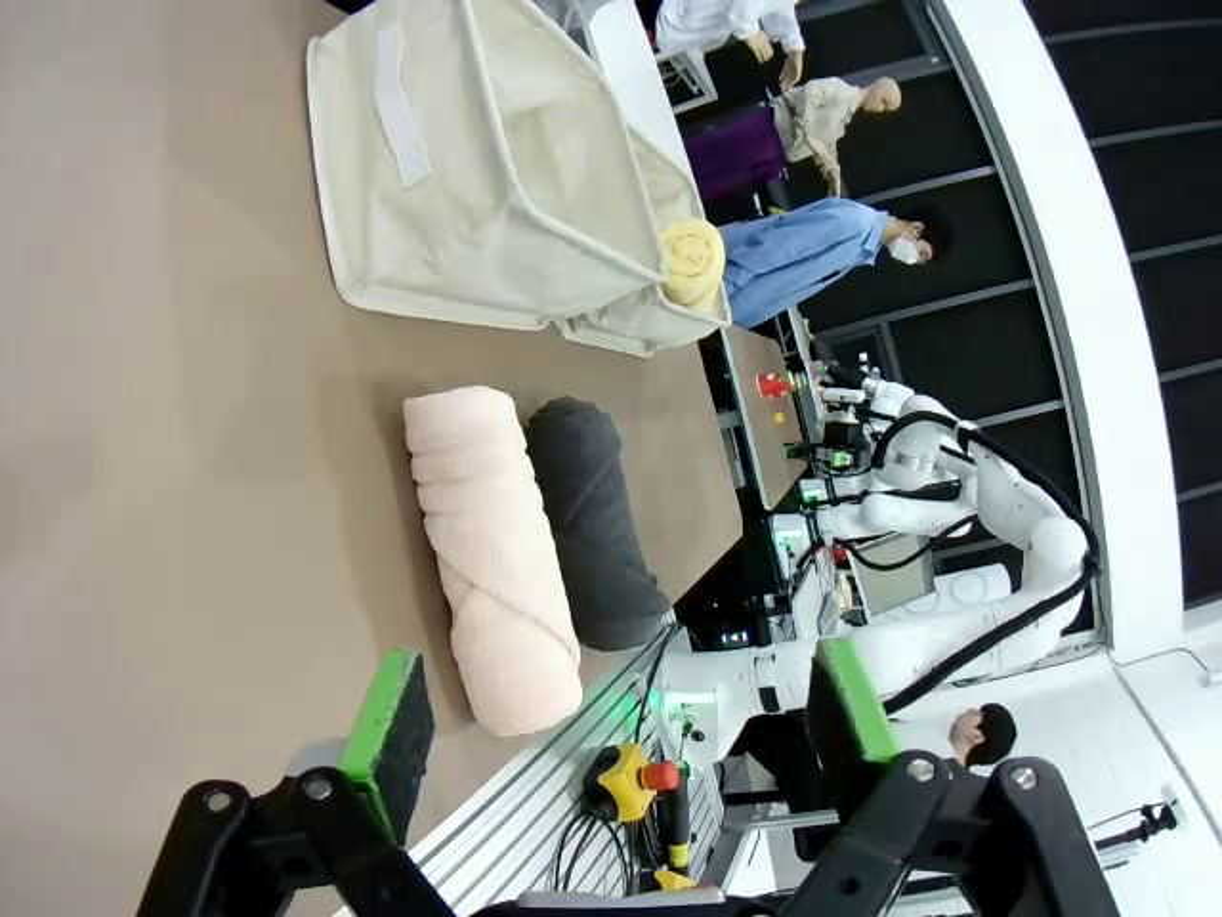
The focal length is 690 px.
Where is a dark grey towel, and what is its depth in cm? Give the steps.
Pixel: (617, 602)
Opposite edges: (564, 397), (630, 646)
Span in pixels = √((630 − 564)² + (646 − 397)²) = 258 px
Physical span ≈ 20.8 cm
Distance = focal length × physical span / span in pixels = 690 × 20.8 / 258 = 55.6 cm
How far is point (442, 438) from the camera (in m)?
0.407
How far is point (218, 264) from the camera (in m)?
0.315
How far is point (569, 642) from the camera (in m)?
0.426
